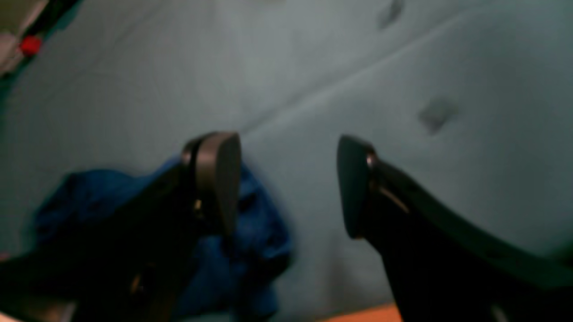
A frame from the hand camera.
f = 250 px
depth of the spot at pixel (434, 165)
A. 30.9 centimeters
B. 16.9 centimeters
B
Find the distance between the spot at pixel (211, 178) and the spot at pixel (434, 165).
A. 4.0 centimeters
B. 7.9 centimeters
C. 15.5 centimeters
C
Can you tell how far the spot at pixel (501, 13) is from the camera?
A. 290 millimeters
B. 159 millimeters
B
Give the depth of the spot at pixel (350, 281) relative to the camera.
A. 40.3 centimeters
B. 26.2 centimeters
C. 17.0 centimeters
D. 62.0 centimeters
C
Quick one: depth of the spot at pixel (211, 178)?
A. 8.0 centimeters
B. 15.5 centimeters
A
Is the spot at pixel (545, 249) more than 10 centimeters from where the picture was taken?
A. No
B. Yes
B
